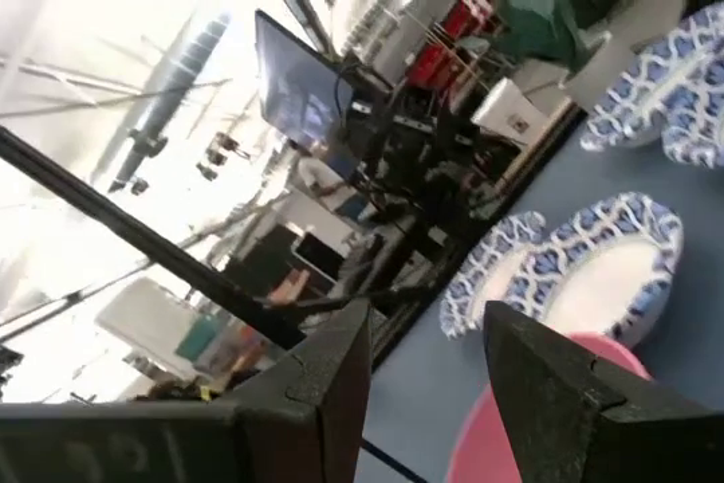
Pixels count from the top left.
* **gripper-frame in-plane end effector move to the pink bowl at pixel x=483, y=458 (mm):** right by 54; down by 182
